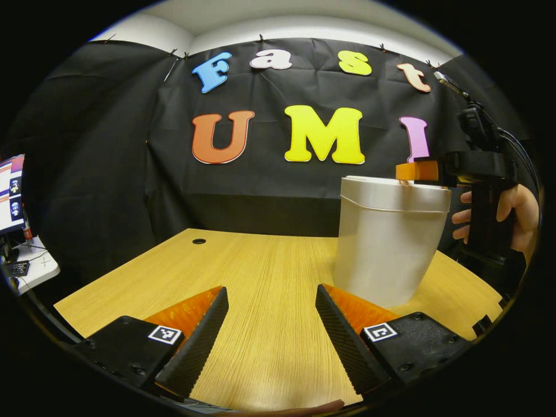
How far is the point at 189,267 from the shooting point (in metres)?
0.400

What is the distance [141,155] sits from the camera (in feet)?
2.034

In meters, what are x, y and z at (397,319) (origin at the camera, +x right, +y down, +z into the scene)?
(0.065, 0.066, 0.066)

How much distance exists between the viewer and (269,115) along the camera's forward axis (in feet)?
2.223

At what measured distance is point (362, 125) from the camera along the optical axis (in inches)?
25.49

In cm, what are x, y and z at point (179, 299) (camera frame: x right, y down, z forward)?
(-18.8, 19.6, 27.8)

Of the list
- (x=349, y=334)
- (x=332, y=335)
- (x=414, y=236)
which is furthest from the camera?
(x=414, y=236)

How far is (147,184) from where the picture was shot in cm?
67.3

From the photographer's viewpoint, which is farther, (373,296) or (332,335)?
(373,296)

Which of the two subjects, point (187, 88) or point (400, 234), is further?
point (187, 88)

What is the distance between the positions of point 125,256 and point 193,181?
496 mm

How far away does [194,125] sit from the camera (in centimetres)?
67.6

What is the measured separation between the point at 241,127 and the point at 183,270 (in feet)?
2.059

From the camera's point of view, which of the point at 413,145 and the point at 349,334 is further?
the point at 413,145

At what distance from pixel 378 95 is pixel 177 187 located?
1.038 m

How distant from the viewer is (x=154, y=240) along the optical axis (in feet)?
2.436

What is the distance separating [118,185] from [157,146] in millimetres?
259

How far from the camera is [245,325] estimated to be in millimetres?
237

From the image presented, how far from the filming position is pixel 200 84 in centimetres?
65.1

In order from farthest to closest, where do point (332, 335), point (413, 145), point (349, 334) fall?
point (413, 145) > point (332, 335) > point (349, 334)

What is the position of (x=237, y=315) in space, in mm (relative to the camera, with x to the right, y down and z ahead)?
(-69, 206, 260)

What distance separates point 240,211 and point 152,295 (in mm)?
490
